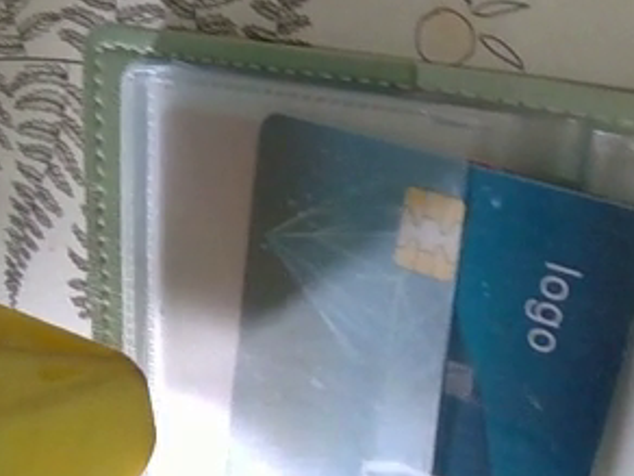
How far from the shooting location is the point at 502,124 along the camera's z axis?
0.100 metres

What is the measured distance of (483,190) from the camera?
0.333 feet

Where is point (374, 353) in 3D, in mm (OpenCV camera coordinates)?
(8, 16, 116)

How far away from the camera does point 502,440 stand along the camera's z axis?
0.108 meters

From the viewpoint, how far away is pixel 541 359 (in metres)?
0.103

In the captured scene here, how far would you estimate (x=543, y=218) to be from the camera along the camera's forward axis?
9.8cm

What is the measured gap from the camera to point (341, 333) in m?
0.119

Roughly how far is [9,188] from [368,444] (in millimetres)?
95

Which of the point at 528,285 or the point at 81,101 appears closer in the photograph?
the point at 528,285

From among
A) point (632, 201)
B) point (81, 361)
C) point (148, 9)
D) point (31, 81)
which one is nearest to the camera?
point (632, 201)

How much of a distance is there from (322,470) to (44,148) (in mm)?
82

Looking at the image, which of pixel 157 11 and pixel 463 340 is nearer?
pixel 463 340

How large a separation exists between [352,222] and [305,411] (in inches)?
1.24

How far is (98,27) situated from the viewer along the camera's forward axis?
14.8 cm

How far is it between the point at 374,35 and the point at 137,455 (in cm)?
6.9

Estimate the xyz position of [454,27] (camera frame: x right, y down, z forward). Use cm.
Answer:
(1.8, -2.8, 11.0)

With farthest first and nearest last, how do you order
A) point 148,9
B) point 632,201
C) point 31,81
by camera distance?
point 31,81 > point 148,9 > point 632,201

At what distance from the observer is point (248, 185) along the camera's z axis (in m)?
0.127

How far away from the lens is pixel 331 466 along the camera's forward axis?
0.413 ft

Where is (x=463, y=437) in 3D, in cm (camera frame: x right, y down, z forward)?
(1.9, 2.6, 11.1)

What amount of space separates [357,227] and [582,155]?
31mm
